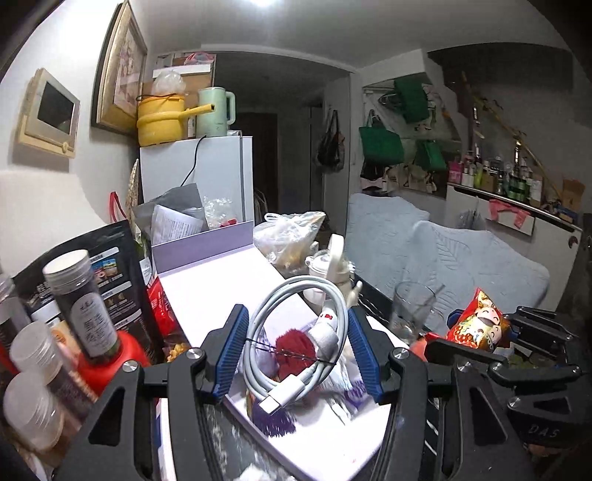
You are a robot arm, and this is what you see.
What's the minimum gripper opening that fits around the plastic bag? 14.1 cm
Between the grey quilted sofa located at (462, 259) and the white fridge, what's closest to the camera? The grey quilted sofa
